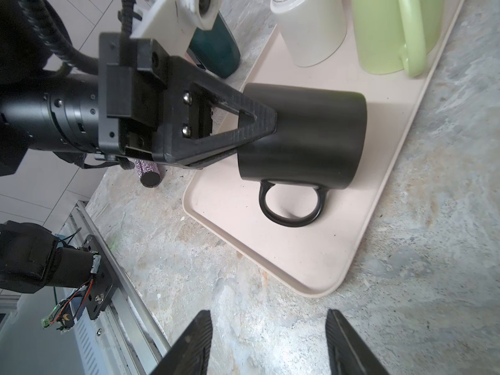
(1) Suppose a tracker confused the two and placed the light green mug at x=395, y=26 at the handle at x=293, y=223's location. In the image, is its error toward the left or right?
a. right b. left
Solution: b. left
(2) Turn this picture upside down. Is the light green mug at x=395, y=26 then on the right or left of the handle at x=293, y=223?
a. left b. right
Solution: a. left
